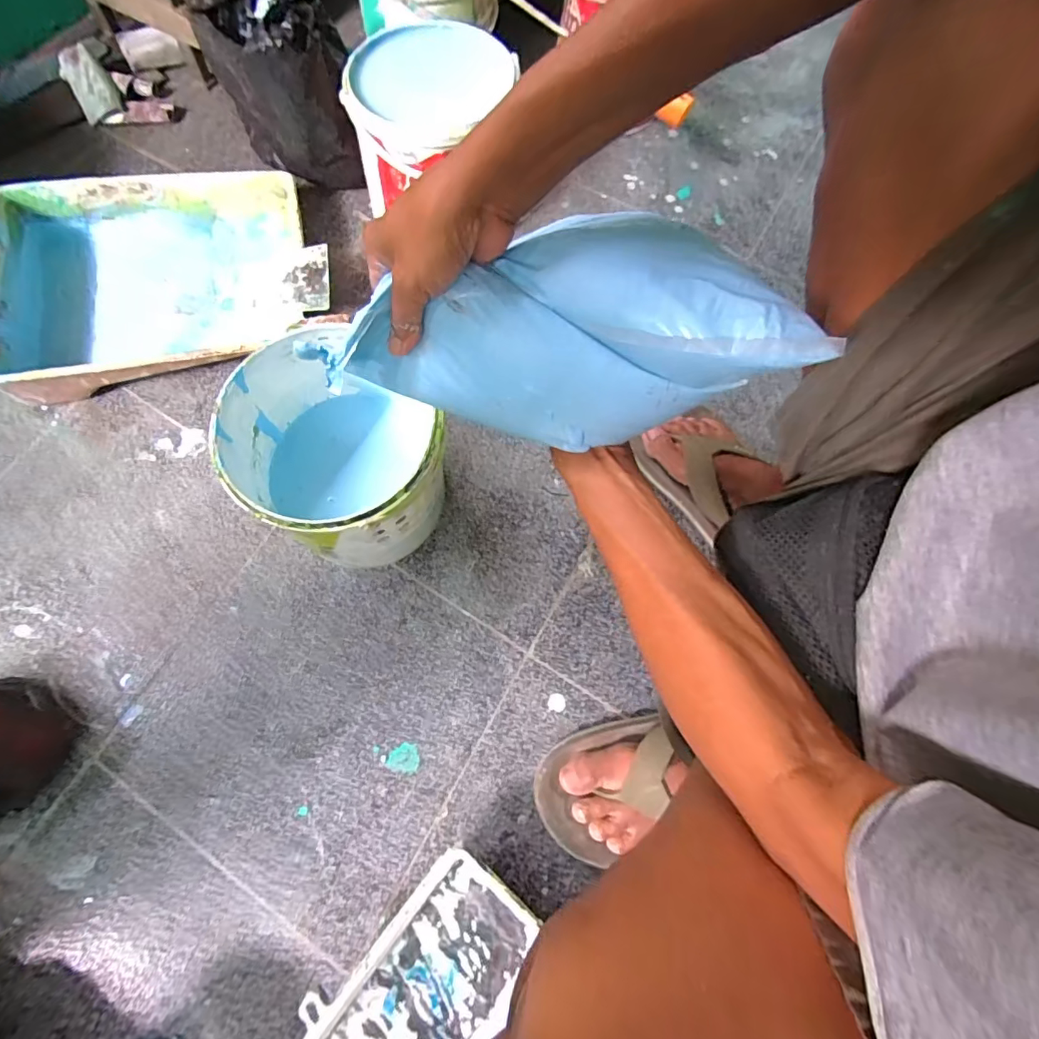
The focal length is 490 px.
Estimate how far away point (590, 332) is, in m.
0.252
